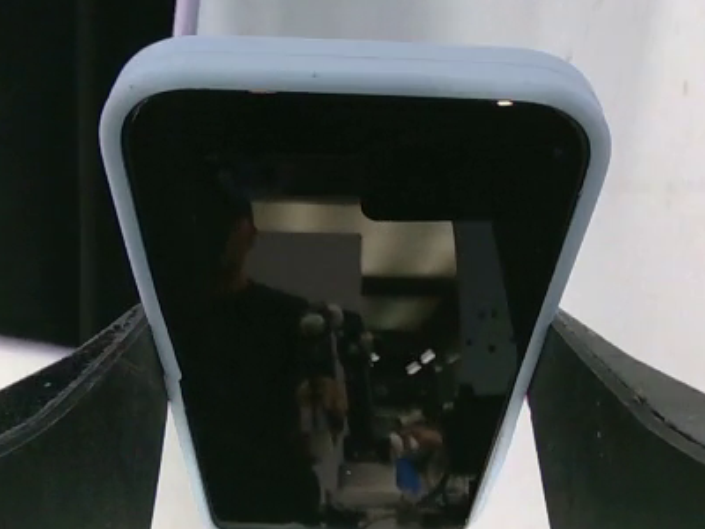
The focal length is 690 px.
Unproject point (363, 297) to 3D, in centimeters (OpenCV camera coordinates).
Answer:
(0.2, 0.6, 12.3)

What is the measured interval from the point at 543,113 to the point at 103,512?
86mm

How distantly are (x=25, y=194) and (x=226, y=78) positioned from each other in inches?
5.97

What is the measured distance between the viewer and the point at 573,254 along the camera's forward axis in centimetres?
11.5

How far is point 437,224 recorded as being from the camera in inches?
4.37

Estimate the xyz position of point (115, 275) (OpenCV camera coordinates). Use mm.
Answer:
(-78, 4, 226)

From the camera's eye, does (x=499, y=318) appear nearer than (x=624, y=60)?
Yes

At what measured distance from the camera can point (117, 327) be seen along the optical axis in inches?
4.99

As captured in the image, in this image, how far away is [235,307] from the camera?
0.408ft

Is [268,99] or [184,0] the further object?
[184,0]

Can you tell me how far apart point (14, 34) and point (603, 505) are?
0.200 m

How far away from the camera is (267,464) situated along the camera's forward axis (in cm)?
16.0

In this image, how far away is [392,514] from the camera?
0.571ft

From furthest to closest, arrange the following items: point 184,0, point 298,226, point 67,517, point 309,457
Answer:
point 184,0 → point 309,457 → point 298,226 → point 67,517

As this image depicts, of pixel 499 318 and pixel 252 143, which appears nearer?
pixel 252 143

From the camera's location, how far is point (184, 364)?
134mm

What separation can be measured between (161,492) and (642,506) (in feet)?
0.699

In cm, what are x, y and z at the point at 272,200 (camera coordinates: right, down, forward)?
(-1.3, -1.0, 10.8)

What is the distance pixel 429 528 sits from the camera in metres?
0.179

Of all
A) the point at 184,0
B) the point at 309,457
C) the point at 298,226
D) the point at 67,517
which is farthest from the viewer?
the point at 184,0

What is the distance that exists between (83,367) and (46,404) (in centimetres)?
1.4

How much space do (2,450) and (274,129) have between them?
53mm

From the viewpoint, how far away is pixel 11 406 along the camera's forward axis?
0.296ft
